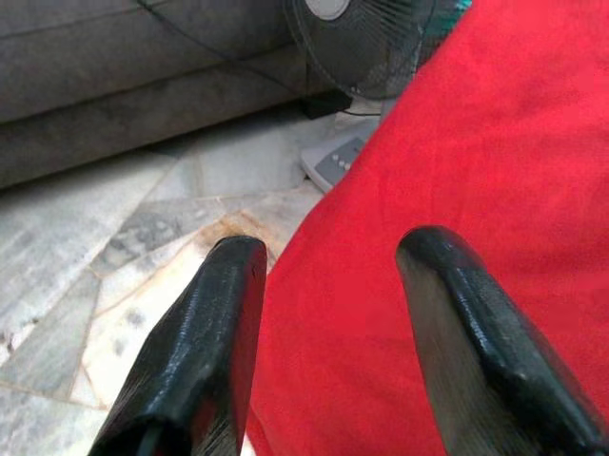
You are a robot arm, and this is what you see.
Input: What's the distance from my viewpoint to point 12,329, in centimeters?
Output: 59.7 centimeters
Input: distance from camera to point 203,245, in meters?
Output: 0.703 meters
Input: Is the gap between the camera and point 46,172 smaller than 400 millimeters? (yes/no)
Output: No
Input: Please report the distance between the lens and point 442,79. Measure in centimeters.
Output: 31.9 centimeters
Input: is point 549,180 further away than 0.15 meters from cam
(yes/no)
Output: Yes
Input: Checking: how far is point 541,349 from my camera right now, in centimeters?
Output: 6.0 centimeters
